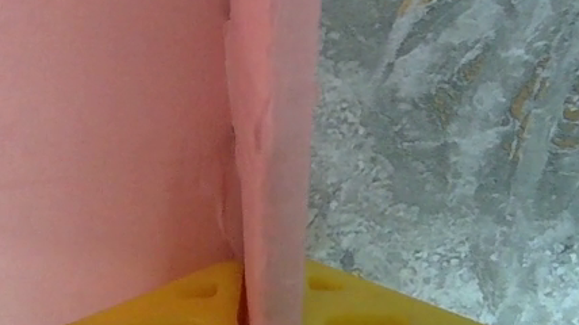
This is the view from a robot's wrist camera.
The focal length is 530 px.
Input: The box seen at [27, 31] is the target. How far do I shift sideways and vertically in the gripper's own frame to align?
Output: The gripper should go 3.7 centimeters to the left and 4.4 centimeters up.
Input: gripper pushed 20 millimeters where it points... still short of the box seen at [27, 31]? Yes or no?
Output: no
